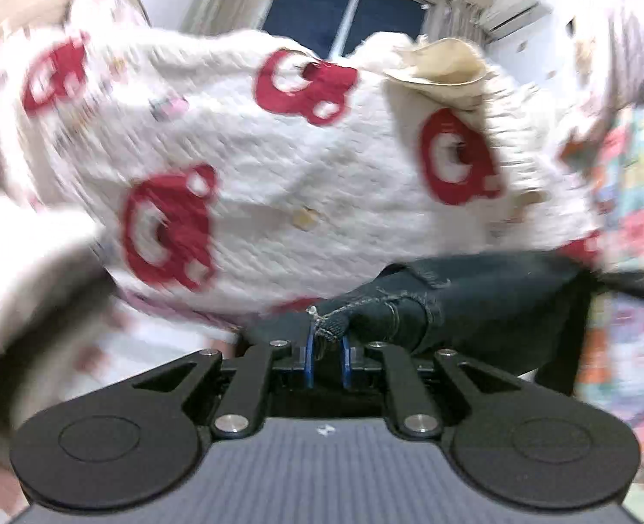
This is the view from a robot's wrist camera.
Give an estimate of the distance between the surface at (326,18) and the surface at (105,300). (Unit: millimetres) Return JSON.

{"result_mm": 3784}

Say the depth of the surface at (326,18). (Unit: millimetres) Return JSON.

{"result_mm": 2907}

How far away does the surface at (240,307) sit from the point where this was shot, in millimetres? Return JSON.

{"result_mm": 605}

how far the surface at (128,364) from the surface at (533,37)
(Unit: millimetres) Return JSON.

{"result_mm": 3688}

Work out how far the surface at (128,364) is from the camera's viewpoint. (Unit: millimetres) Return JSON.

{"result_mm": 380}

